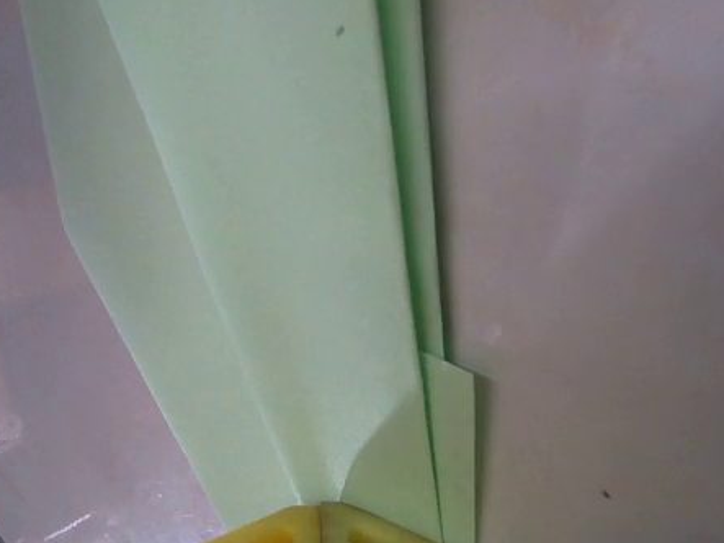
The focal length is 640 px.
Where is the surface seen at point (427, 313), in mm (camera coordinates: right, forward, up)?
(7, 69, -4)

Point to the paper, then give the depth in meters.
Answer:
(254, 179), 0.082 meters

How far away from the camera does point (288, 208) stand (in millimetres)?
79

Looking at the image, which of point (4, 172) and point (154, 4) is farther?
point (4, 172)

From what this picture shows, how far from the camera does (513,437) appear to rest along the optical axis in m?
0.07

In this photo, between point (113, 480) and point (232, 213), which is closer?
point (232, 213)

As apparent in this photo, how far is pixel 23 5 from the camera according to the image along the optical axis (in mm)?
119

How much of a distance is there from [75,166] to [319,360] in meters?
0.07

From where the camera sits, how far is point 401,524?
0.264ft

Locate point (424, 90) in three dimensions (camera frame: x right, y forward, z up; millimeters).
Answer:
(6, 62, 17)

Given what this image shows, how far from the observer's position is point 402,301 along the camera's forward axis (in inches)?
2.74

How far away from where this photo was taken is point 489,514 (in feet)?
0.23

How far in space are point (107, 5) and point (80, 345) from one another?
3.15 inches

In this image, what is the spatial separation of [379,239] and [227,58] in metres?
0.03

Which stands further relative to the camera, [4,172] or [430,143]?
[4,172]

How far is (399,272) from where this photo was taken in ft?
0.23

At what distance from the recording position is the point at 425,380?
0.07m
